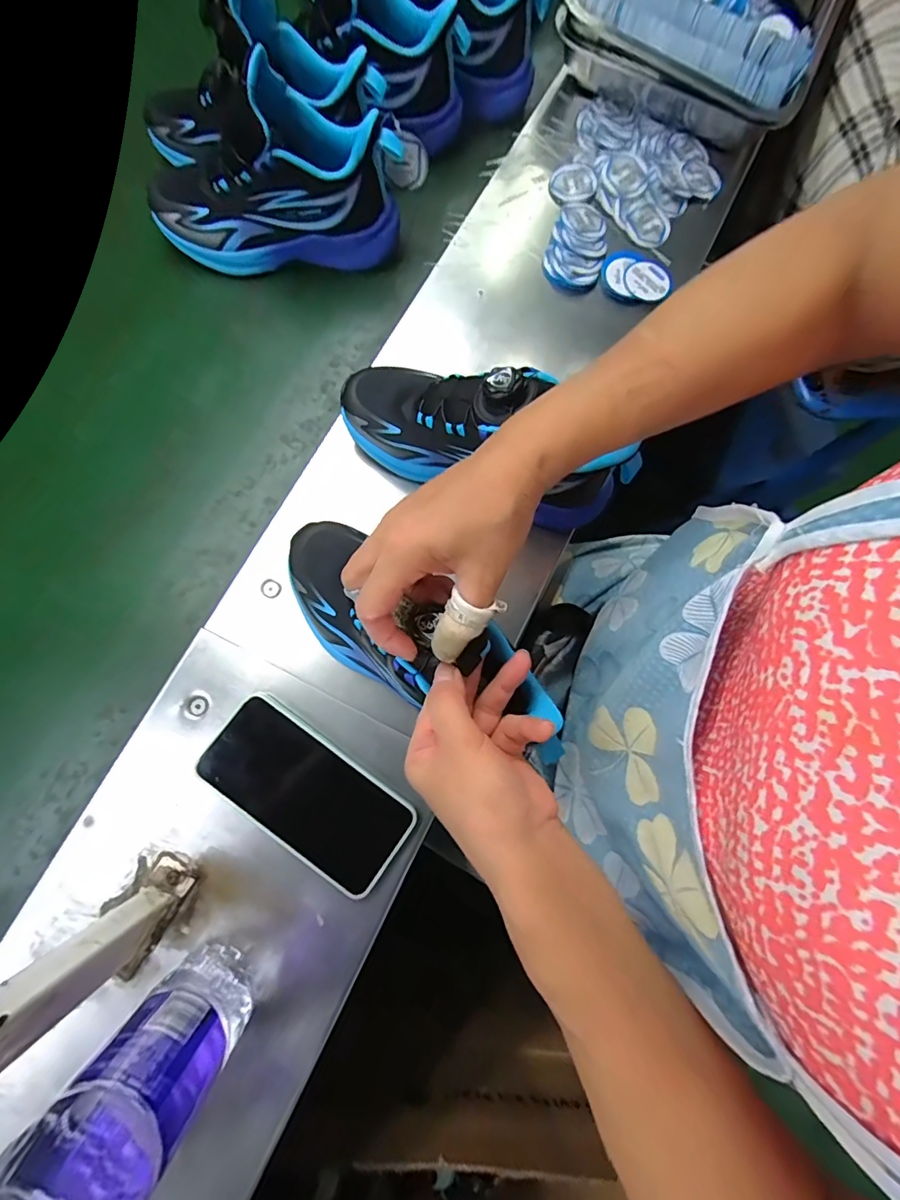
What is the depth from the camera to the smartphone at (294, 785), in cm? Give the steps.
Opposite edges: (220, 732), (391, 861)
True span across the line of sight ~ 16.1 cm
Apparent span = sqrt((391 - 220)**2 + (861 - 732)**2) = 214 px
Focal length ~ 480 px
Depth = focal length * true span / apparent span = 480 * 16.1 / 214 = 36.1 cm
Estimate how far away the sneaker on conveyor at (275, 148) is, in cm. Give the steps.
Opposite edges: (148, 203), (396, 203)
True span across the line of sight ~ 23.2 cm
Apparent span = 396 - 148 = 248 px
Depth = focal length * true span / apparent span = 480 * 23.2 / 248 = 44.9 cm
